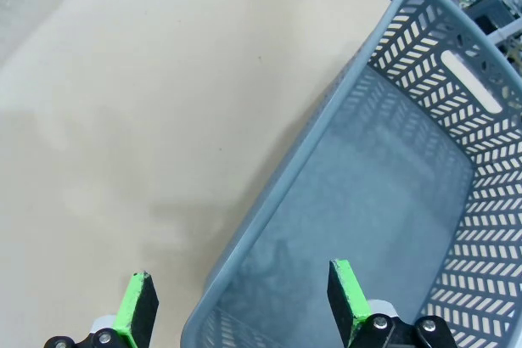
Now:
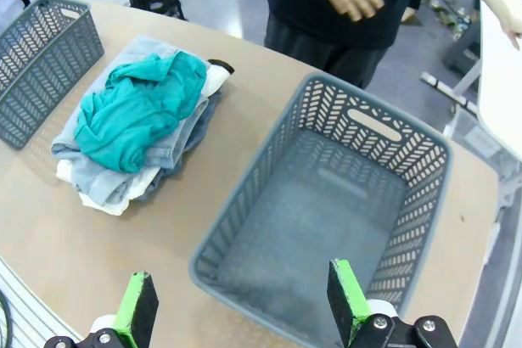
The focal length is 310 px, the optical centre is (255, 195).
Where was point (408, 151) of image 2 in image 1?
[500, 130]
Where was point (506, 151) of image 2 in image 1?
hidden
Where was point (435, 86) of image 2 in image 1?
hidden
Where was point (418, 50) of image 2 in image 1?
hidden
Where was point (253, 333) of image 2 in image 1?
out of view
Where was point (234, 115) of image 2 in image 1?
[254, 18]
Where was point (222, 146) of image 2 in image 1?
[231, 63]
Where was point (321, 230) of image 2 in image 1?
[375, 221]
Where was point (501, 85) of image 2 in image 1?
out of view
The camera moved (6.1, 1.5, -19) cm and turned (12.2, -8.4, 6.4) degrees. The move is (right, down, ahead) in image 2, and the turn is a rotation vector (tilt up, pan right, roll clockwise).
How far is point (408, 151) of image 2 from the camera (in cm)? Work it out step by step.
In image 1: (500, 130)
Lens distortion: too large to triangulate
Depth by eye ≈ 40.7 cm
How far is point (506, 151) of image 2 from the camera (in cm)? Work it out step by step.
In image 1: hidden, so can't triangulate
Depth by eye ≈ 141.8 cm
